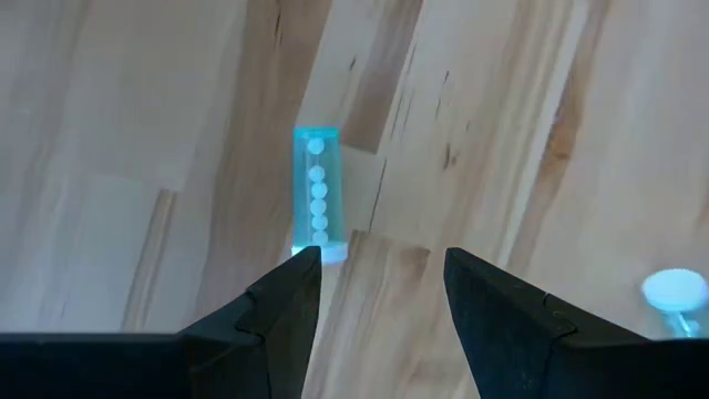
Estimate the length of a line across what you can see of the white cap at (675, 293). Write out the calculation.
Actual size ≈ 2.5 cm
Opposite edges: (675, 268), (675, 311)
Size in the image = 311 - 268 = 43 px
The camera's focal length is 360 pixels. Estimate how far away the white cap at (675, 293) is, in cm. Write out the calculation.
Distance = focal length · actual size / size in the image = 360 · 2.5 / 43 = 20.9 cm
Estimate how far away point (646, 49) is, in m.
0.197
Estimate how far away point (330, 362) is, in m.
0.198
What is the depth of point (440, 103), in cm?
19.0
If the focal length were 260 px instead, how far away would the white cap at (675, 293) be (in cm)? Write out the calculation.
Distance = focal length · actual size / size in the image = 260 · 2.5 / 43 = 15.1 cm
